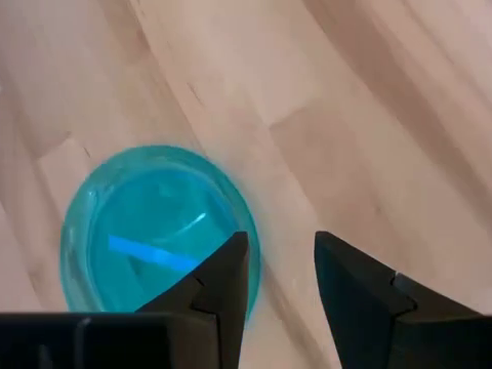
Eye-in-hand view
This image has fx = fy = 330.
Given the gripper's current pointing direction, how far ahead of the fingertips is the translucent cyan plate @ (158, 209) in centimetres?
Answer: 12.5 cm
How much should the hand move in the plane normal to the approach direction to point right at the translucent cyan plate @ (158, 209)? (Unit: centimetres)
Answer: left 8.1 cm / down 4.6 cm
